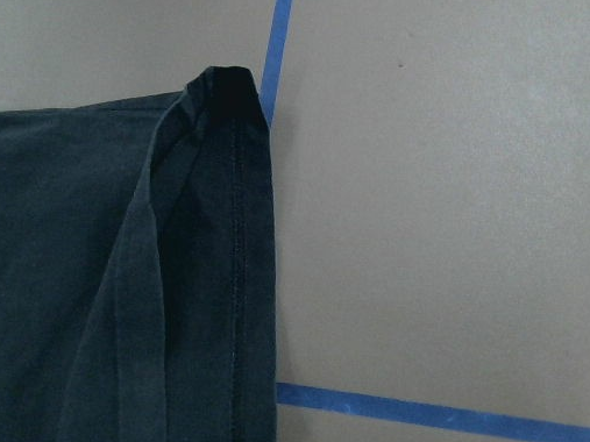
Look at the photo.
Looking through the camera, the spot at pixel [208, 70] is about 29.4 centimeters away.
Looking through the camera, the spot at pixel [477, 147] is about 28.6 centimeters away.
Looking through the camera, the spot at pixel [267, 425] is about 25.0 centimeters away.
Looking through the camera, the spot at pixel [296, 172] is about 29.3 centimeters away.
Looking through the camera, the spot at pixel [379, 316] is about 26.3 centimeters away.
